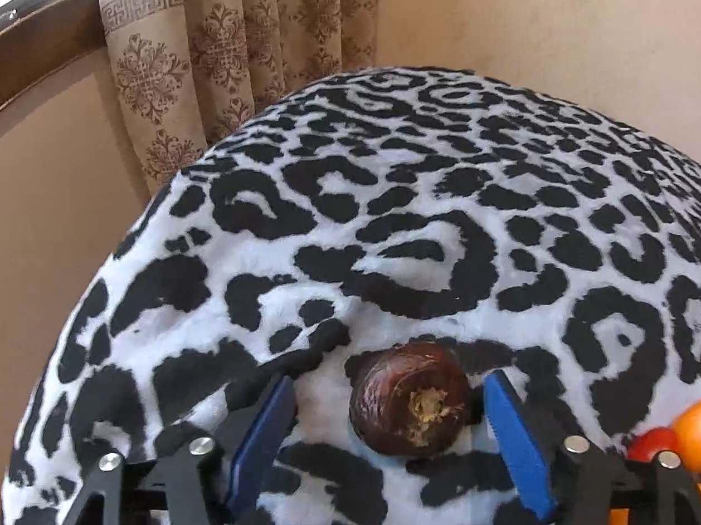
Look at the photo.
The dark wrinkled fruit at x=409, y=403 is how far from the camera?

It's roughly 10.5 centimetres from the lens.

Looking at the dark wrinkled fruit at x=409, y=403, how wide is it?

Just about 4.0 centimetres.

